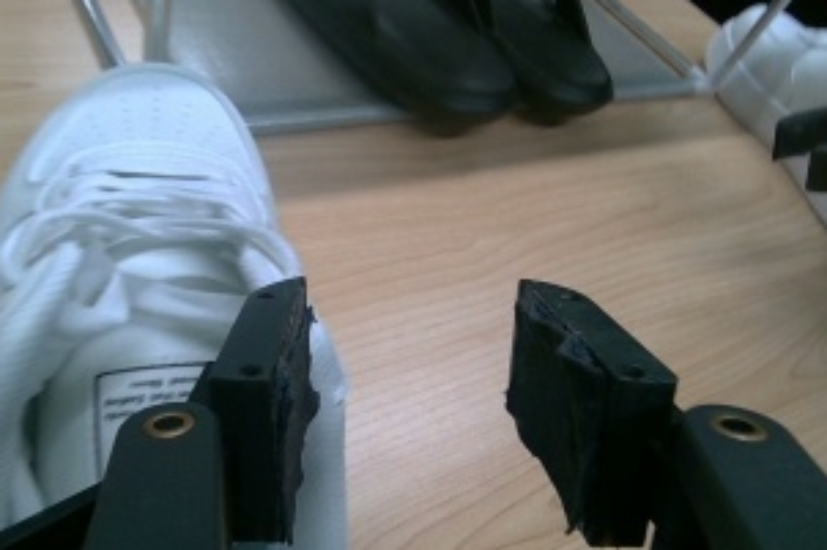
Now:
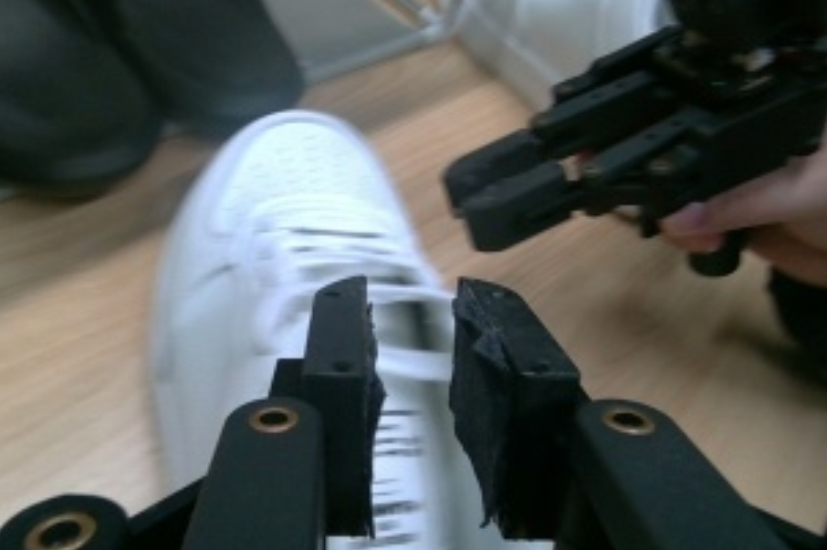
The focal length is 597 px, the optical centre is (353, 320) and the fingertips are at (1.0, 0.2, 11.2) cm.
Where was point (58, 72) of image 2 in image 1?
[454, 45]
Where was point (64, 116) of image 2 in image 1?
[455, 71]
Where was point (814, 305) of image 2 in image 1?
out of view
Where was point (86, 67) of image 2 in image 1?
[471, 46]
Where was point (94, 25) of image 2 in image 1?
[479, 20]
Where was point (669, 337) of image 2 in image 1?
out of view
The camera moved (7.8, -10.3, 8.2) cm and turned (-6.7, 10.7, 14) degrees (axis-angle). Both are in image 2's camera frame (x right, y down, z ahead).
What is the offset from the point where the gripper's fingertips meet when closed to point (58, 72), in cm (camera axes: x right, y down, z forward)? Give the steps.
Same point in image 1: (454, 45)
Lens distortion: small
Without the rotation = (454, 45) rotated by (6.7, -10.7, -14) degrees = (263, -47)
Parallax in x = 263 - 58 = 205 px
Pixels from centre = 263 - 353 = -90 px
Depth = (focal length * move right - pixels from centre * move ahead) / parallax = (597 * 7.8 - (-90) * 8.2) / 205 = (4656.6 - (-738)) / 205 = 5394.6 / 205 = 26.3 cm
Right of the camera ≈ -13.1 cm
Down from the camera ≈ -11.1 cm
Offset = (right, down, depth) - fingertips = (-13.1, -11.1, 26.3) - (1.0, 0.2, 11.2) = (-14.1, -11.3, 15.1) cm
Between the fingers? no
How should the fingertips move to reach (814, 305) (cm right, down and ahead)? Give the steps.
Same point in image 1: out of view, so can't triangulate
Depth by eye ≈ 28.0 cm
Right of the camera ≈ 21.9 cm
Down from the camera ≈ -0.7 cm
Offset = (right, down, depth) - fingertips = (21.9, -0.7, 28.0) - (1.0, 0.2, 11.2) = (20.9, -0.9, 16.8) cm
Between the fingers? no
